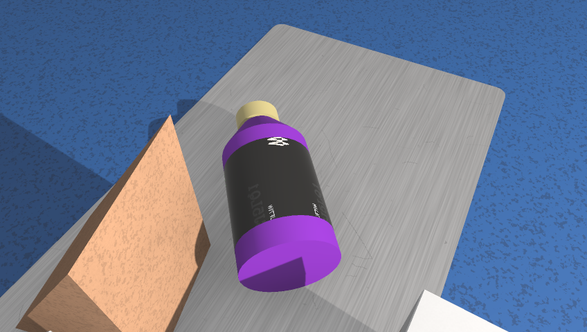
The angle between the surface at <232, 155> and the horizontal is 48 deg.
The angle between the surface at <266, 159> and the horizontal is 5 deg.
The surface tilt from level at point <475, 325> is 0 deg.
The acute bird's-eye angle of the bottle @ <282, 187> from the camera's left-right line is 78 deg.
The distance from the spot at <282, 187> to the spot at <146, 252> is 7.7 cm.
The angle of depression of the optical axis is 50 deg.
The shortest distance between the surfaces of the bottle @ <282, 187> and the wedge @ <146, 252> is 1.5 cm.
